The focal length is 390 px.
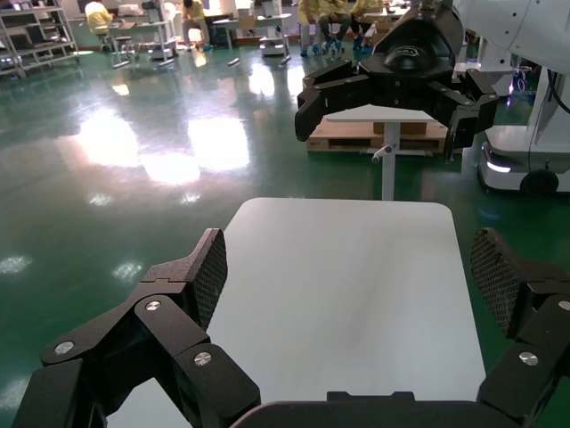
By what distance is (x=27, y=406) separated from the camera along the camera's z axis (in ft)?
0.265

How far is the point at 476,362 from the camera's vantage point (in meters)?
0.536

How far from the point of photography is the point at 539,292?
0.351 feet

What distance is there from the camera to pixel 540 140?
1666 millimetres

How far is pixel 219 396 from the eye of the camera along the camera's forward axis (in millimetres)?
78

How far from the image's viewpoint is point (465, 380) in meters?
0.514

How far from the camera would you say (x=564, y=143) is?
5.389 feet

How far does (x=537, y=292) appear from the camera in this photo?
10.7 cm
